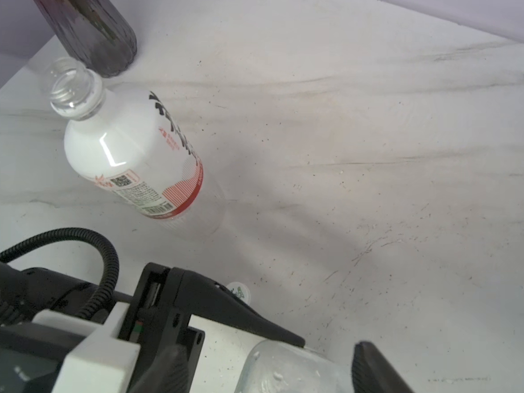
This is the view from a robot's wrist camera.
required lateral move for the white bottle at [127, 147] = left
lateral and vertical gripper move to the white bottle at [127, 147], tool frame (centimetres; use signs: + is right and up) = (-9.2, 2.3)
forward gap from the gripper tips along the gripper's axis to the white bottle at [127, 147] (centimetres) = 12.2
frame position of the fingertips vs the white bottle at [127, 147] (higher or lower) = lower
